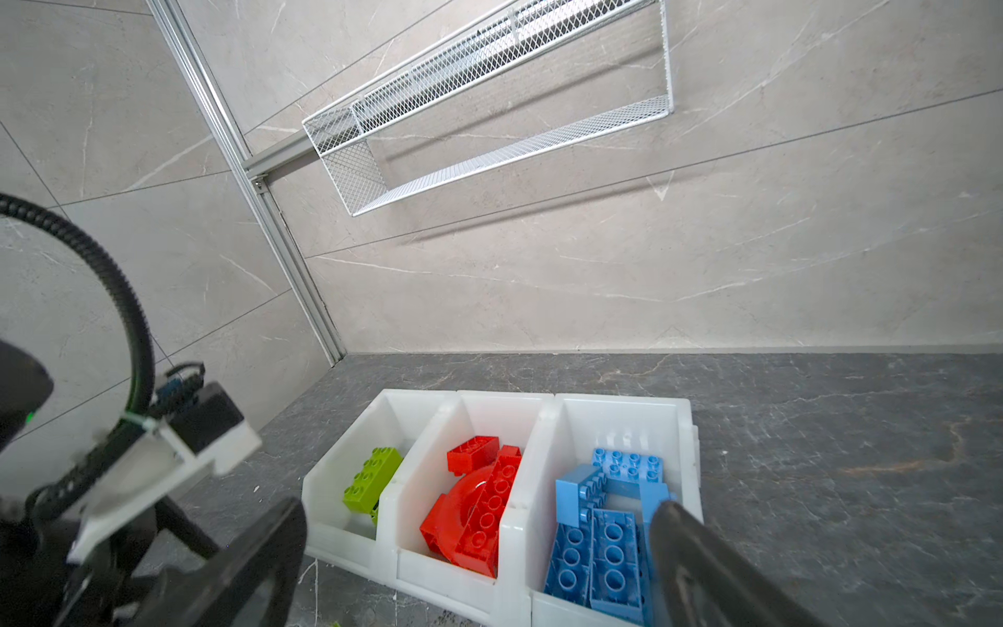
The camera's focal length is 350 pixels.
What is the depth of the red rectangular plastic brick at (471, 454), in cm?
40.0
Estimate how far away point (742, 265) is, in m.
0.435
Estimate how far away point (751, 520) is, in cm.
28.3
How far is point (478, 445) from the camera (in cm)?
38.4
